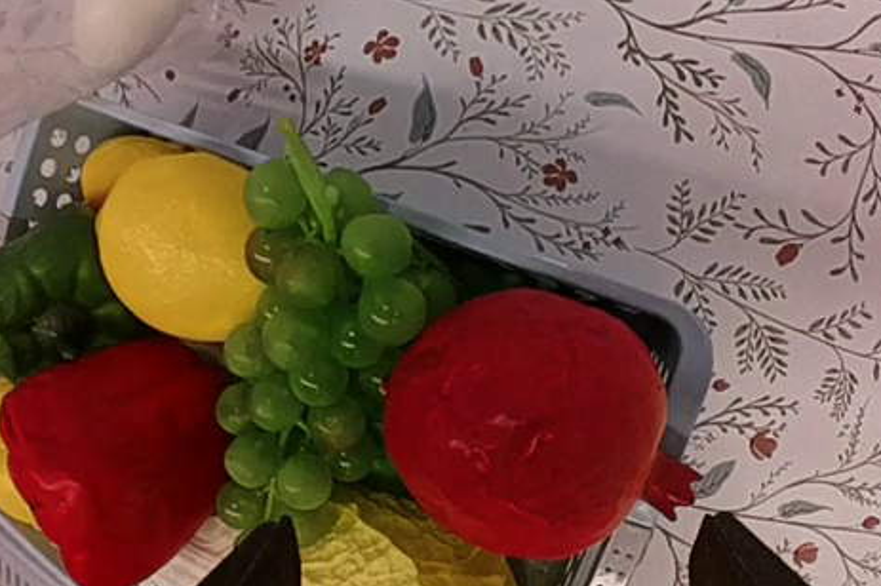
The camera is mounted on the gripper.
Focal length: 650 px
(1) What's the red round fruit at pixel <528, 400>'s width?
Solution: About 68 millimeters
